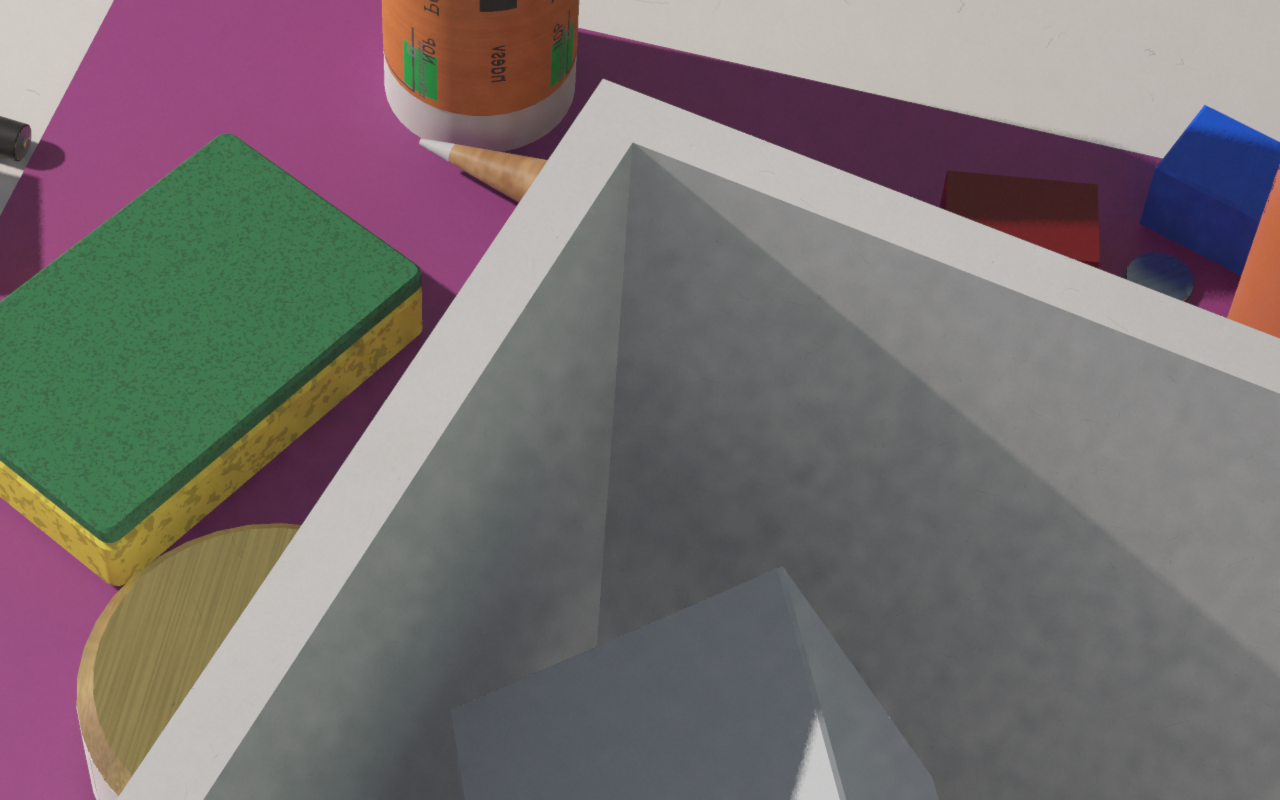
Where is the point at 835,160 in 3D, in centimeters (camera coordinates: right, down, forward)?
(5.3, -6.5, 78.3)

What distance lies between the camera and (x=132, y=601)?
2.117 ft

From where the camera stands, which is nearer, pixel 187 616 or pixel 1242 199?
pixel 187 616

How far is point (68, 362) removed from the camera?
697 mm

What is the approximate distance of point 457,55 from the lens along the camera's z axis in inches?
29.46

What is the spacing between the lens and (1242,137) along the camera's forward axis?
763mm

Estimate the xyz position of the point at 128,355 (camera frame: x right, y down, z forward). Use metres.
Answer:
(-0.125, -0.011, 0.699)

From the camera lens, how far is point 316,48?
79.9 cm

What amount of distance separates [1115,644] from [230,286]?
0.896 feet

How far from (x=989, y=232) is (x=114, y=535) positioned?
0.270 m

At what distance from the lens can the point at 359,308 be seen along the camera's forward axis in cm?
71.2

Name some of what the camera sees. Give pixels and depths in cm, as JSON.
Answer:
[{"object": "sponge", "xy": [187, 352], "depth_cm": 70.1}]

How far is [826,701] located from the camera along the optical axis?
0.473 m

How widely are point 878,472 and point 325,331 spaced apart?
0.220 metres

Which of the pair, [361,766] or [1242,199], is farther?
[1242,199]

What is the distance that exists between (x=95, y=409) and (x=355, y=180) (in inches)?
4.54

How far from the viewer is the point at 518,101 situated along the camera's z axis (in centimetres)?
76.5

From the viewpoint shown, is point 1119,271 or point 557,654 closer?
point 557,654
